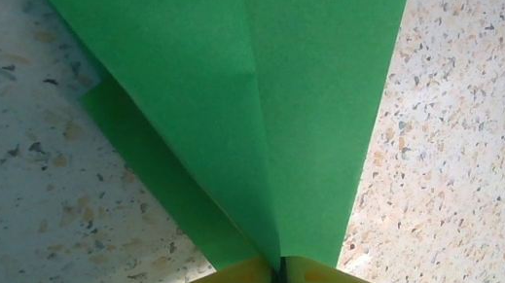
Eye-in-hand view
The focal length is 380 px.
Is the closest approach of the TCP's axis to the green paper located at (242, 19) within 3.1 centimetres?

no

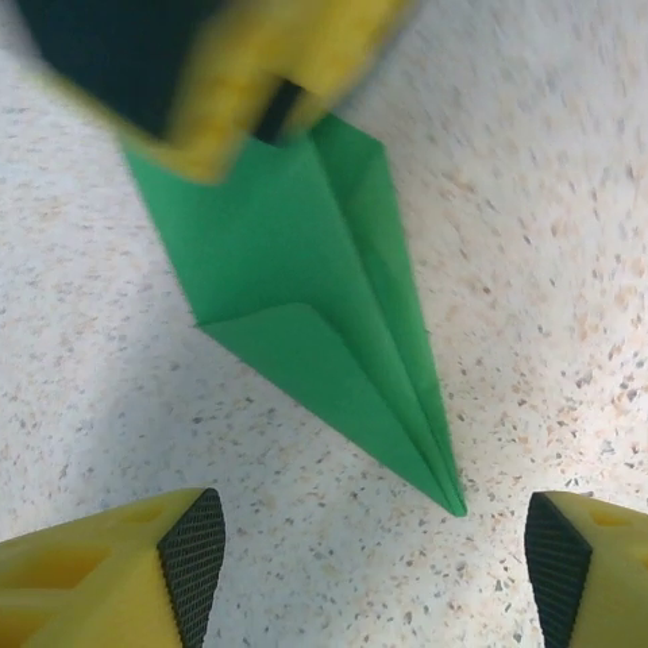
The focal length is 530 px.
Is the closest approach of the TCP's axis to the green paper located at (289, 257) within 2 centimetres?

no

